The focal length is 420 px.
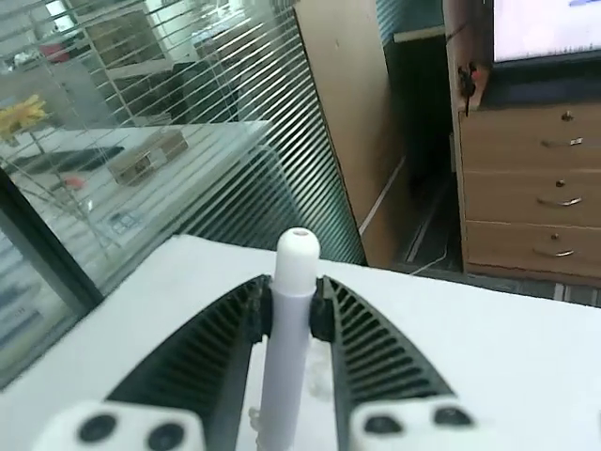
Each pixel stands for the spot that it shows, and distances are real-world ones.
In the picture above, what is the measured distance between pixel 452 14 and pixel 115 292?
116.6 cm

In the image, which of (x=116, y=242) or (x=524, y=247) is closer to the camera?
(x=116, y=242)

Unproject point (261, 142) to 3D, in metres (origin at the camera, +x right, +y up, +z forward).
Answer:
(-0.142, 0.248, 1.253)

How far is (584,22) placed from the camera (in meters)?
1.256

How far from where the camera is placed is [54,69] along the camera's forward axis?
0.762 meters

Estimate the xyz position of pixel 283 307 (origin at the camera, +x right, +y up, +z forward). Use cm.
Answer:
(-0.8, -2.6, 13.3)

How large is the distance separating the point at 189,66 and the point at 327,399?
82.8cm

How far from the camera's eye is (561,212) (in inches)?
59.79

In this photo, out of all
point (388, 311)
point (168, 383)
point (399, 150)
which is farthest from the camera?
point (399, 150)

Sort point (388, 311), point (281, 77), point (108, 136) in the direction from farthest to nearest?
point (281, 77), point (108, 136), point (388, 311)

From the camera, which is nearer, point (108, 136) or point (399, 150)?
point (108, 136)

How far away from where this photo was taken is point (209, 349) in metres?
0.100

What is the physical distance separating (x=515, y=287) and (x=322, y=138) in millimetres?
1011

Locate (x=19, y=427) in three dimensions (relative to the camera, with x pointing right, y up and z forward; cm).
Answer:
(-43.6, -30.4, 63.1)

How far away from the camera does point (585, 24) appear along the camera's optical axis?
125.8 cm

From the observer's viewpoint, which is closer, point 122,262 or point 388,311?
point 388,311

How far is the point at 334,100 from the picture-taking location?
60.59 inches

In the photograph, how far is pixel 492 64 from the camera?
1.449 metres

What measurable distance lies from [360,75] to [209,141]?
845 mm

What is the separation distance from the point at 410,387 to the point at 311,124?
1.400 m

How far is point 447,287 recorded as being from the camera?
63.3cm

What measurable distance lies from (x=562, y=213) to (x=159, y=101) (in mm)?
1385

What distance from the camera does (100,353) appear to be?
718 millimetres
